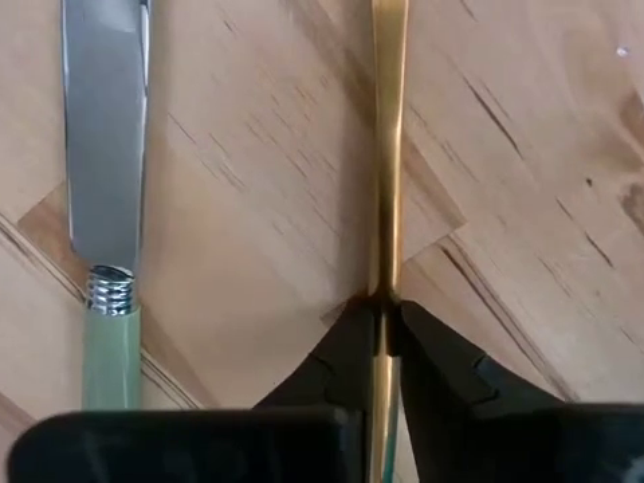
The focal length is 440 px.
the pale wooden counter @ (554,176) distance from viewpoint: 0.086 m.
distance from the pale green-handled steel knife @ (106,201) to the spot at (19,266): 0.026 m.
the pale wooden counter @ (554,176) → the thin gold-toned metal utensil @ (387,161) length: 0.035 m.
